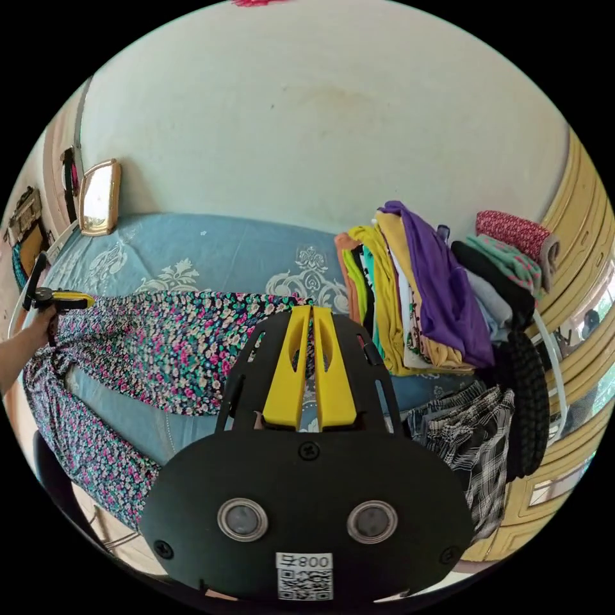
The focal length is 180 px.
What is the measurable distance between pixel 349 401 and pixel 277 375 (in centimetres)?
3.2

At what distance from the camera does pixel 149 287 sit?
39.1 cm

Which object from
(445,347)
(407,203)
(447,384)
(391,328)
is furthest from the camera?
(407,203)

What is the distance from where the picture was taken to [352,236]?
18.13 inches

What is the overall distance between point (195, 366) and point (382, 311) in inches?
14.78

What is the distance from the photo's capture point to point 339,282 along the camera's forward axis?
1.736 ft

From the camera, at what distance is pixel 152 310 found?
348 millimetres

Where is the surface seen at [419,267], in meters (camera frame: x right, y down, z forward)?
(0.182, -0.076, 0.257)

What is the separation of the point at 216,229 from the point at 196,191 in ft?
0.725

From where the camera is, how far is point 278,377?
0.238ft

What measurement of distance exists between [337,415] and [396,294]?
0.983 ft

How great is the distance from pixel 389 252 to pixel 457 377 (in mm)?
442

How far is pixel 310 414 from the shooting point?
315mm

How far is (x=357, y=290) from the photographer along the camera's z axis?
1.426 ft

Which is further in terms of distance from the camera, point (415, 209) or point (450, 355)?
point (415, 209)

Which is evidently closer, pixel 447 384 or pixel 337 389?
pixel 337 389

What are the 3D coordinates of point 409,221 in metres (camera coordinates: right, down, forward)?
(0.201, -0.185, 0.300)

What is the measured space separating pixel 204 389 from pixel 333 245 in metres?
0.592

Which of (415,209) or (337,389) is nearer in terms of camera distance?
(337,389)

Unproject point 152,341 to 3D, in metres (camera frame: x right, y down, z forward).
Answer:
(-0.355, 0.064, 0.313)

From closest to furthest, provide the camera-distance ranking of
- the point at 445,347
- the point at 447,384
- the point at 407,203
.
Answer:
the point at 445,347
the point at 447,384
the point at 407,203

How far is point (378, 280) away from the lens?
1.114 feet

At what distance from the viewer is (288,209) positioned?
24.43 inches
